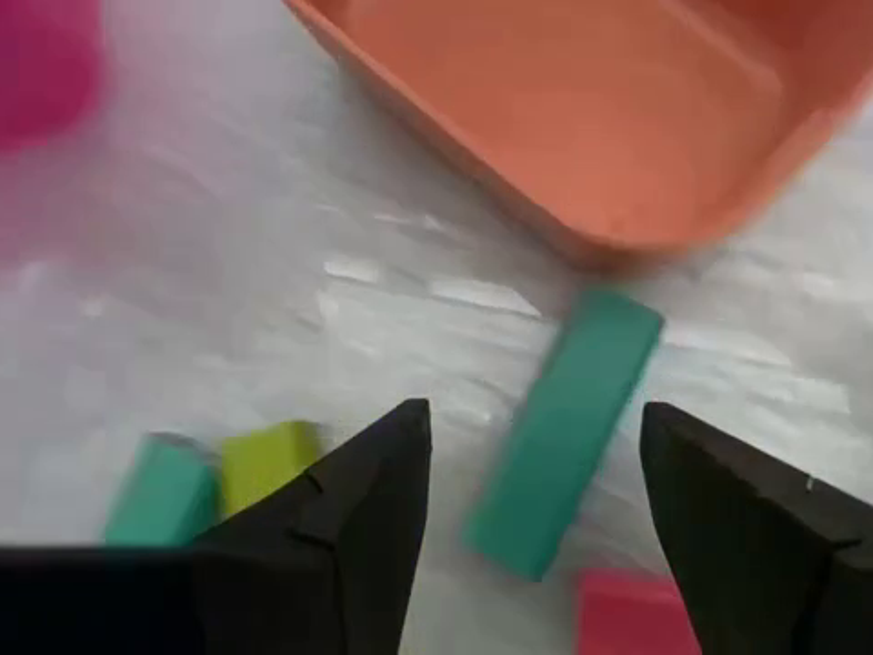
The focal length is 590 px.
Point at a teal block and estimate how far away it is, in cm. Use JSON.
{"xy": [590, 373], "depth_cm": 15.9}
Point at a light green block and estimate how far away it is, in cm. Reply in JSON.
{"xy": [271, 453], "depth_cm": 16.5}
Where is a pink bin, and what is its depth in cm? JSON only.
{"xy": [0, 55], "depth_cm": 17.3}
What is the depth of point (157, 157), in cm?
20.3
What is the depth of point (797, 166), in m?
0.120
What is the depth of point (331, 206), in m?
0.191
